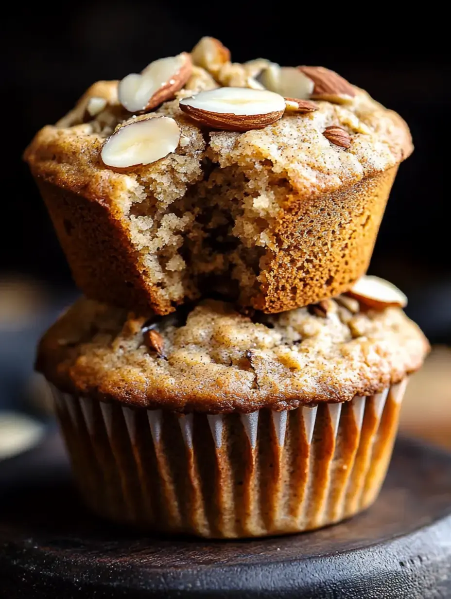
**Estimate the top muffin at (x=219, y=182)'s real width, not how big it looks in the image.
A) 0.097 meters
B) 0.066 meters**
B

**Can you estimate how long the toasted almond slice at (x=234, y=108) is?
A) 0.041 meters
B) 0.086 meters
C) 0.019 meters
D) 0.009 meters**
C

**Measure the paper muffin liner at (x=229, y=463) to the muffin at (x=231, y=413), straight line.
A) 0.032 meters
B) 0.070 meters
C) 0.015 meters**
C

